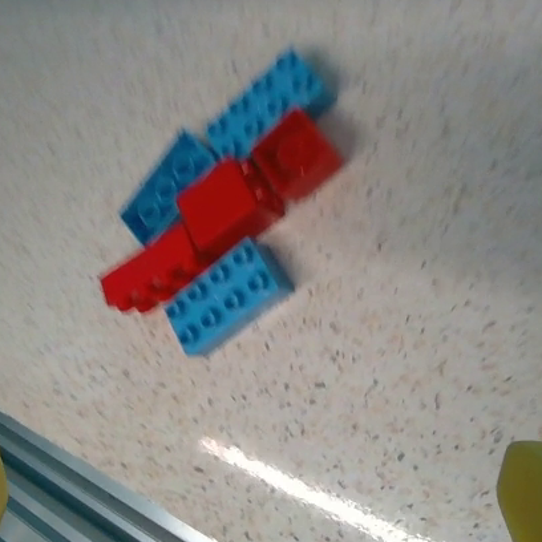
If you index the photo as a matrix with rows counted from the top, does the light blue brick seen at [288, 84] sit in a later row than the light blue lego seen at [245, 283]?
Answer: no
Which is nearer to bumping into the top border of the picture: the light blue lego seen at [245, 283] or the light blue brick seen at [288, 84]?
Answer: the light blue brick
